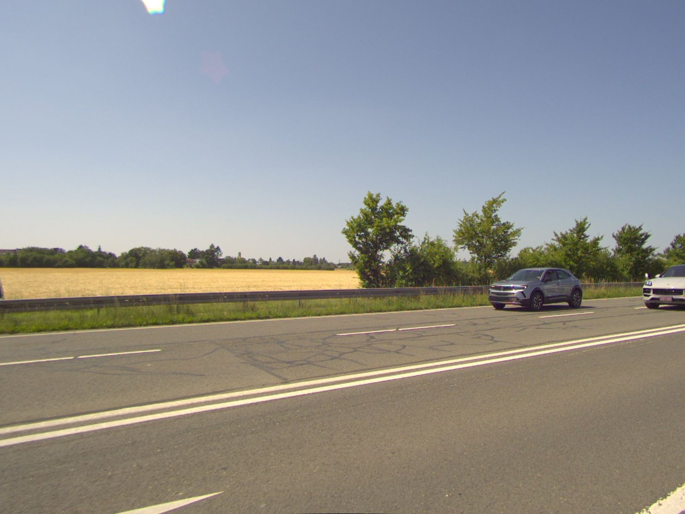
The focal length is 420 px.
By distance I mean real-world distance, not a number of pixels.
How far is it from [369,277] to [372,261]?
3.14ft

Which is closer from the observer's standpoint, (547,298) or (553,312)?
(553,312)

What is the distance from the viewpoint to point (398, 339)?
8.01 m

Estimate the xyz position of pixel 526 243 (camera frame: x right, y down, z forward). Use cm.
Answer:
(1395, -95, 3178)

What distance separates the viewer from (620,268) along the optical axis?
3649 cm

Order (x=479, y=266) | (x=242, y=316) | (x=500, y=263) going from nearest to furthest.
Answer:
(x=242, y=316) → (x=479, y=266) → (x=500, y=263)

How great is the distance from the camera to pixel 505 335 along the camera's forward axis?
8.41m

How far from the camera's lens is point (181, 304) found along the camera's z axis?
40.2 ft

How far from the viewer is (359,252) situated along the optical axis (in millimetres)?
21584

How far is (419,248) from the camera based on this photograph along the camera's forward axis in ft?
71.5

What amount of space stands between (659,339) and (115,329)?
11.5 m

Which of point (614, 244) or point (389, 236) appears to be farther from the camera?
point (614, 244)

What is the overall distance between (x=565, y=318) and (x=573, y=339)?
3665 millimetres

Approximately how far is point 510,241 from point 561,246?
315 inches

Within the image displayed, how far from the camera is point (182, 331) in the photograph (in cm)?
948

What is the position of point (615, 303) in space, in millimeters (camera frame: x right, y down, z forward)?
(10385, 1710, 15948)

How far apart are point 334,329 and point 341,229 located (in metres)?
13.4

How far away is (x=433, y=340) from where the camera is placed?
26.0ft

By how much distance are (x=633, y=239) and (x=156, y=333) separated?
42437 millimetres

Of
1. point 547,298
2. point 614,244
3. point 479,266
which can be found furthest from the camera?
point 614,244

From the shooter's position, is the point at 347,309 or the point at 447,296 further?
the point at 447,296

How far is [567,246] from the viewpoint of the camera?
3293cm

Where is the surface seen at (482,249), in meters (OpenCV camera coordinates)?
(9.23, -0.46, 27.59)
